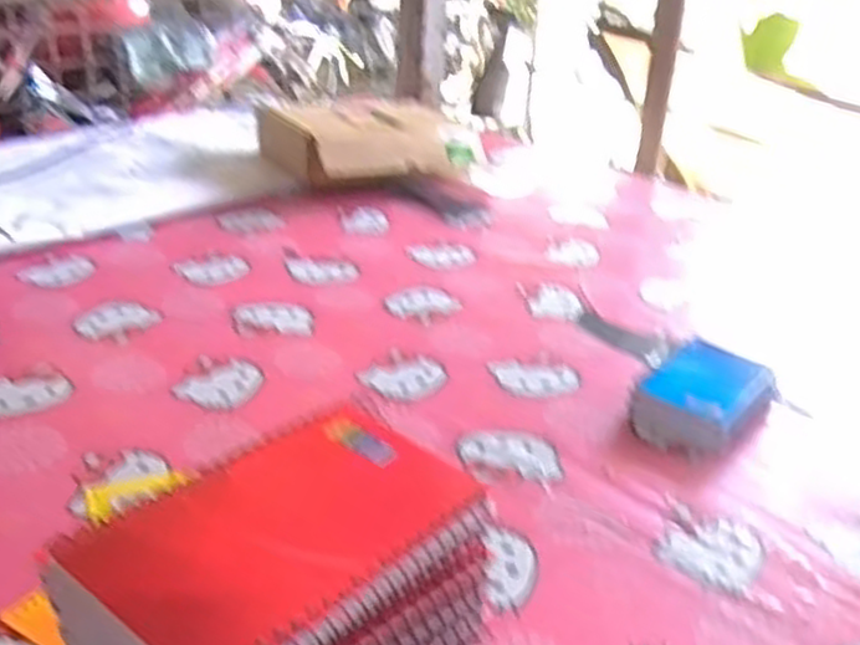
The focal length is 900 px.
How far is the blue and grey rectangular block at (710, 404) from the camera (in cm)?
79.7
